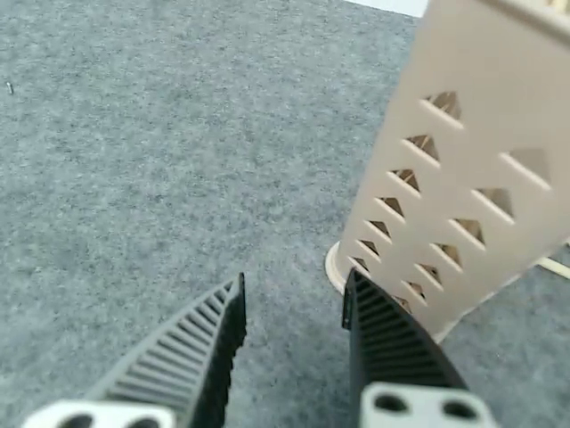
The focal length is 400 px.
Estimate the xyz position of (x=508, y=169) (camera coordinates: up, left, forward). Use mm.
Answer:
(9, -53, 93)

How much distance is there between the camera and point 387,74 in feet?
0.945

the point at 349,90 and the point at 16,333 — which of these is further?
the point at 349,90

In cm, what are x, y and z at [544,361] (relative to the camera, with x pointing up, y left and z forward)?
(-7.1, -12.7, 19.0)

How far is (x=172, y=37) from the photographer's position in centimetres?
27.9

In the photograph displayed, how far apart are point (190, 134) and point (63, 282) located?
102mm

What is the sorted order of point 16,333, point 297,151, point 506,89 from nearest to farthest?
1. point 506,89
2. point 16,333
3. point 297,151

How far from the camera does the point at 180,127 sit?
0.234 meters

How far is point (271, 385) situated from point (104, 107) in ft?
0.579

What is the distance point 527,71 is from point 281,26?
25.1 centimetres

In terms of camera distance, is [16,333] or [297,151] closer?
[16,333]

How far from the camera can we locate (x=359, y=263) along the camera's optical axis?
162mm

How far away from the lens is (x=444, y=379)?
0.081 m

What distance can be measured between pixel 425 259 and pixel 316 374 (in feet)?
0.250

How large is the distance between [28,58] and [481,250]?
0.269 meters

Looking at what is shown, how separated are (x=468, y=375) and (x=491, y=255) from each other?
0.318 ft

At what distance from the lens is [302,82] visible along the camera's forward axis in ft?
0.886

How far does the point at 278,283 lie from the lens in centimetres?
19.0

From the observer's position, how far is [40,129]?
220mm

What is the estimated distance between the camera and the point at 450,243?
0.114 meters

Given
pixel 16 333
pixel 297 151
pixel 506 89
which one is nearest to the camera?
pixel 506 89

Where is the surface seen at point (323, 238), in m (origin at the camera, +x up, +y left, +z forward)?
(-0.015, -0.025, 0.208)

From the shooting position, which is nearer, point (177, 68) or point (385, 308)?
point (385, 308)
